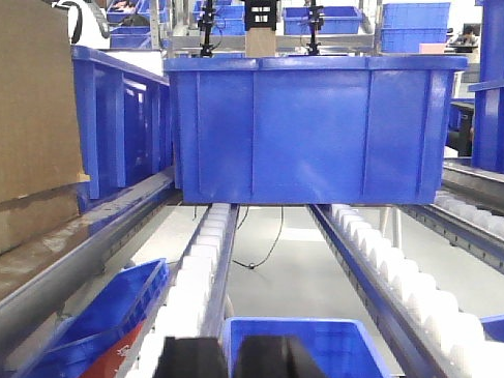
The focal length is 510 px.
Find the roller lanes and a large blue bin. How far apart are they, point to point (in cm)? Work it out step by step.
Roller lanes: at (412, 290), depth ≈ 35.0 cm
Large blue bin: at (313, 124), depth ≈ 61.9 cm
Gap across the image ≈ 17.0 cm
Depth gap = 61.9 - 35.0 = 26.9 cm
Total distance = √(gap across the image² + depth gap²) = √(17.0² + 26.9²) = 31.8 cm
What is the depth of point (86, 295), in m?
0.415
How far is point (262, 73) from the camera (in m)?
0.605
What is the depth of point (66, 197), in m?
0.522
